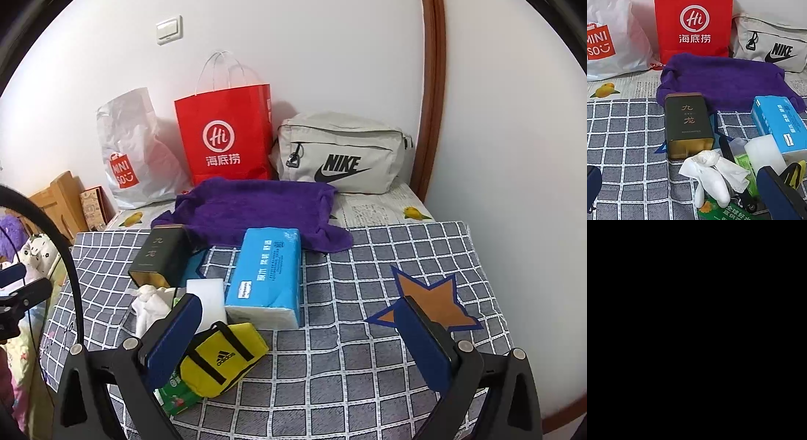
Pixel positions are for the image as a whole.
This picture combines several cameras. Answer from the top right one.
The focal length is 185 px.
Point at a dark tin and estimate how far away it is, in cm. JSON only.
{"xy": [688, 127], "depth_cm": 30.9}
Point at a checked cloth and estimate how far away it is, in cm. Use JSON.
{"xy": [628, 146], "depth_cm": 35.1}
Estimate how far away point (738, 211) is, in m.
0.250
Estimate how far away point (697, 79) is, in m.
0.519
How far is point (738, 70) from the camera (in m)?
0.549
